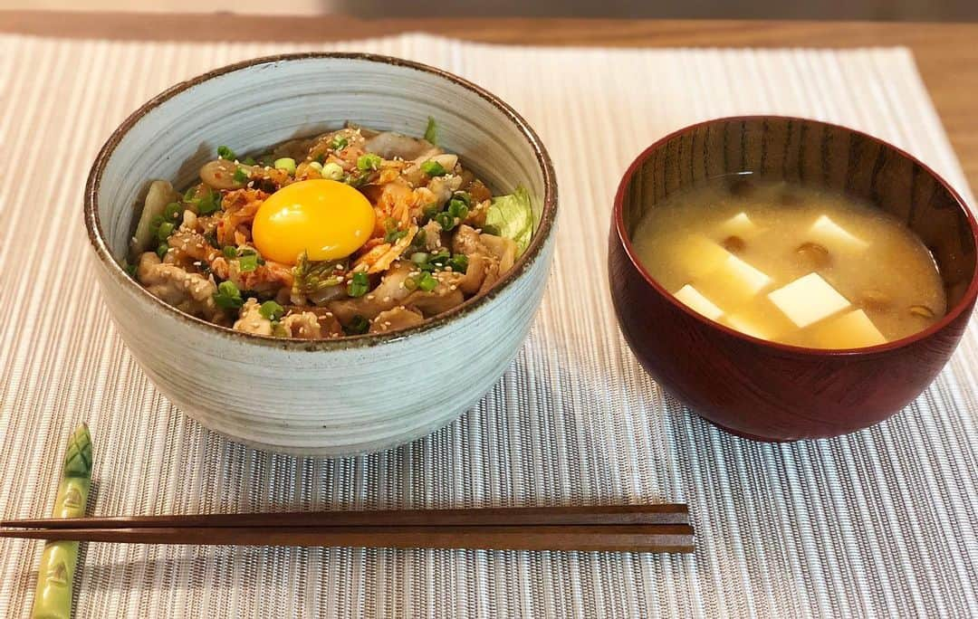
Between the pair of chopsticks at <391, 528> and the egg yolk at <312, 222>, which object is physically bigger? Reply in plain English.

my pick is the pair of chopsticks

the tofu cube at <808, 300> how wide
Reply in plain English.

18 mm wide.

how wide is the ceramic bowl at <320, 371>, more than 60 mm? (yes/no)

Yes.

Which is more close to camera, the brown rim of ceramic bowl at <339, 341> or the tofu cube at <808, 300>? Reply in plain English.

It's the brown rim of ceramic bowl.

